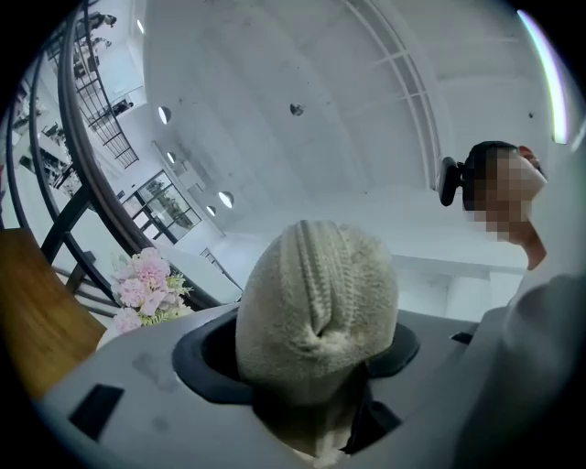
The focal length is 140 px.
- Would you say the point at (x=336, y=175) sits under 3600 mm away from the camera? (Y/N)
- Y
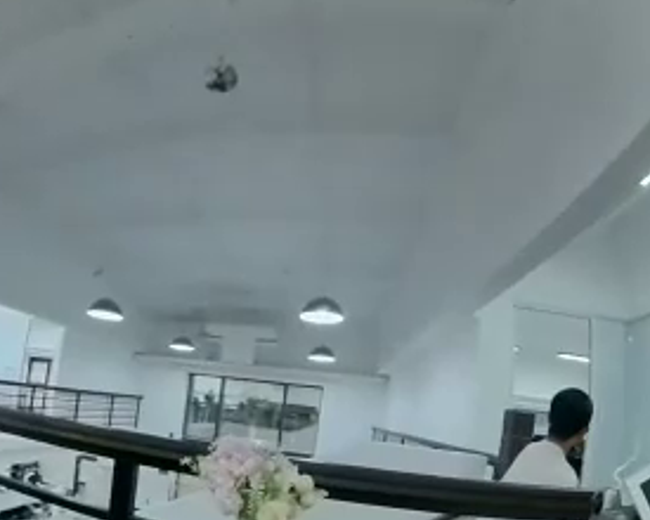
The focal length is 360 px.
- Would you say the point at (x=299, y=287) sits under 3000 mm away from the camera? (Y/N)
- N
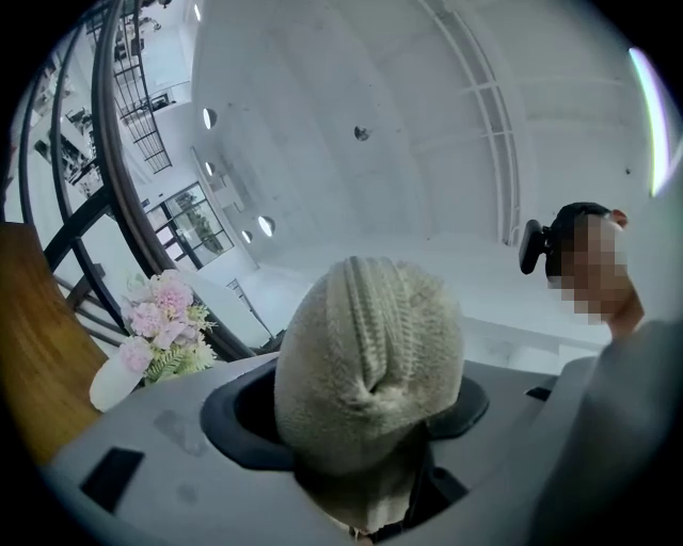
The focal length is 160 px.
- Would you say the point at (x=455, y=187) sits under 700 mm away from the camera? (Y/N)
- N
